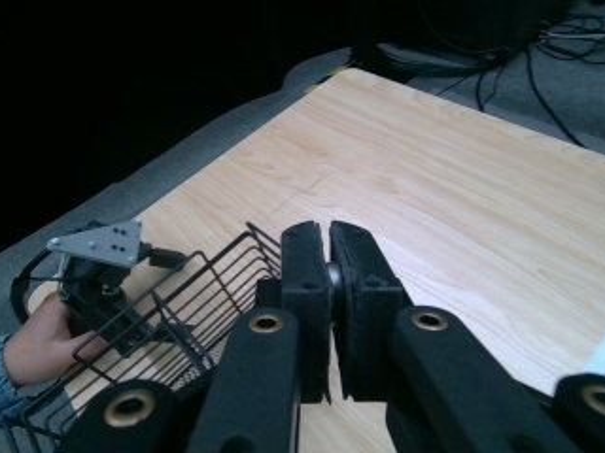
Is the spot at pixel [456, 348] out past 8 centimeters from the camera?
No.
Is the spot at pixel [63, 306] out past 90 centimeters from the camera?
No.
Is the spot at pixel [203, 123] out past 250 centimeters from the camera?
No.
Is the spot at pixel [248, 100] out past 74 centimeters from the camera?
Yes.
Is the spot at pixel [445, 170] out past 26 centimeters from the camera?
Yes.
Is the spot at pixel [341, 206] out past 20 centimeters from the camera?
Yes.
